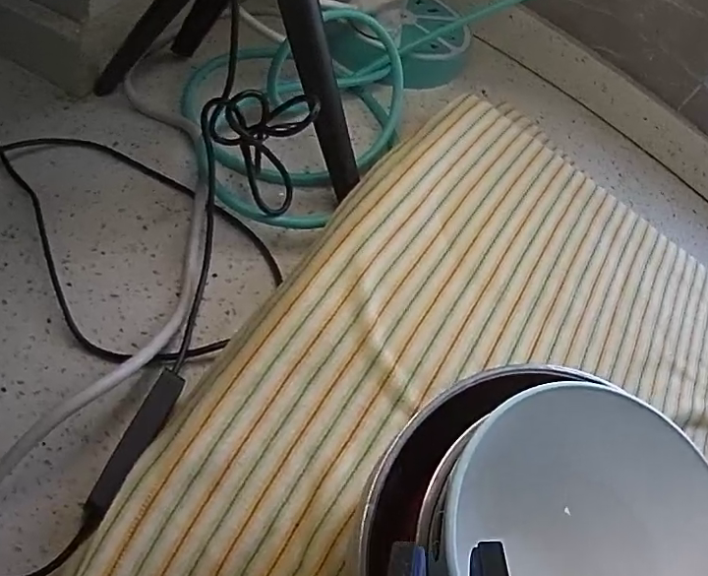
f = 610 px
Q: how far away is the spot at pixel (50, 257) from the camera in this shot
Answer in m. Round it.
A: 0.28
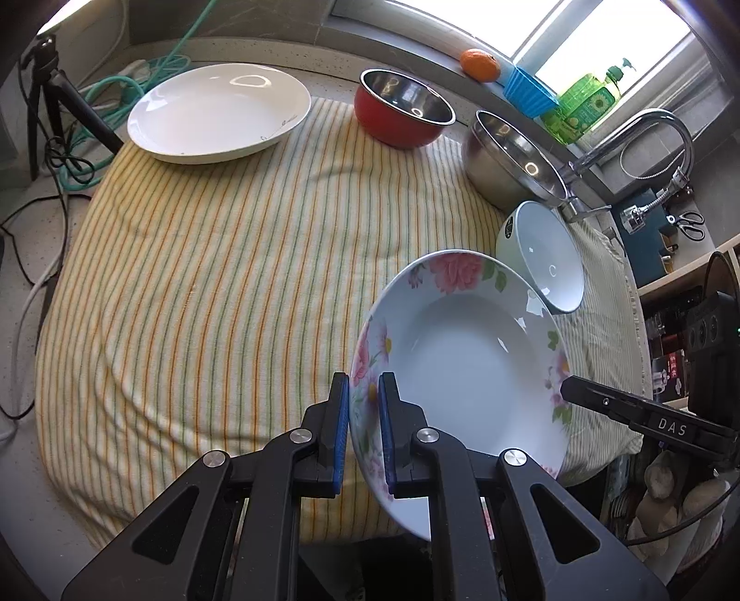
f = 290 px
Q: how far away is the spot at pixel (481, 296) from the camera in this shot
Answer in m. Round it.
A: 0.17
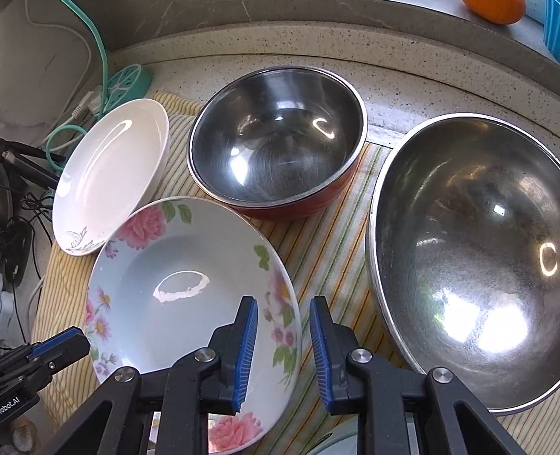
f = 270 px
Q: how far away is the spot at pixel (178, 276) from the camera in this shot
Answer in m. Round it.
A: 0.19
